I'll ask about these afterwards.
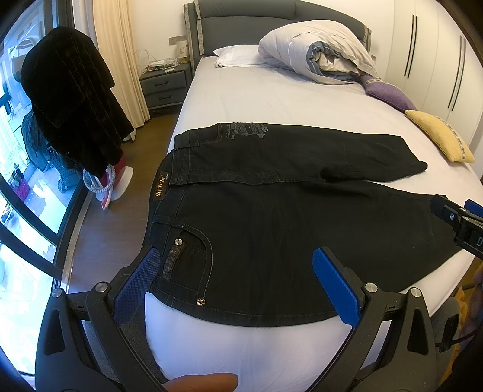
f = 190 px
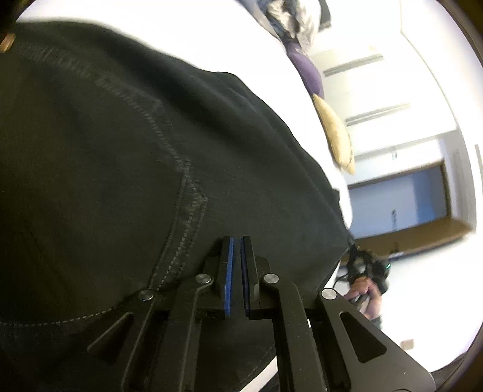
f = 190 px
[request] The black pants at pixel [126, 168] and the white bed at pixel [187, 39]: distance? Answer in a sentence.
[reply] In the real scene, the black pants at pixel [126, 168] and the white bed at pixel [187, 39] are separated by 184mm, point to point.
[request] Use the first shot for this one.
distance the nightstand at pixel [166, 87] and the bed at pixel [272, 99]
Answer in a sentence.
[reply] In the real scene, the nightstand at pixel [166, 87] and the bed at pixel [272, 99] are separated by 1363mm, point to point.
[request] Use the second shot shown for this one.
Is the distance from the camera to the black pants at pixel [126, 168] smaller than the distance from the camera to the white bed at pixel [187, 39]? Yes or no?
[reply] Yes.
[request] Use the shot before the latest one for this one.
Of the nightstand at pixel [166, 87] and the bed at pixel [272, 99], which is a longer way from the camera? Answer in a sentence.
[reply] Between the nightstand at pixel [166, 87] and the bed at pixel [272, 99], the more distant from the lens is the nightstand.
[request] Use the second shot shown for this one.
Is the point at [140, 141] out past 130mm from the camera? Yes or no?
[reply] No.
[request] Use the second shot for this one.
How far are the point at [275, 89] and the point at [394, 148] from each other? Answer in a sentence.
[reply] Between the point at [275, 89] and the point at [394, 148], the distance is 2890mm.
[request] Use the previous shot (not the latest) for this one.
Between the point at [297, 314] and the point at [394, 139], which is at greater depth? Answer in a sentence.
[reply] Of the two, the point at [297, 314] and the point at [394, 139], the farther is the point at [394, 139].
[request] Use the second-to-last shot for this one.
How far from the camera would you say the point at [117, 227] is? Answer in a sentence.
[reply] The distance between the camera and the point at [117, 227] comes out to 947mm.
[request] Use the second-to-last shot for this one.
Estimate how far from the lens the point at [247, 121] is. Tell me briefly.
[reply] The depth of the point at [247, 121] is 523mm.
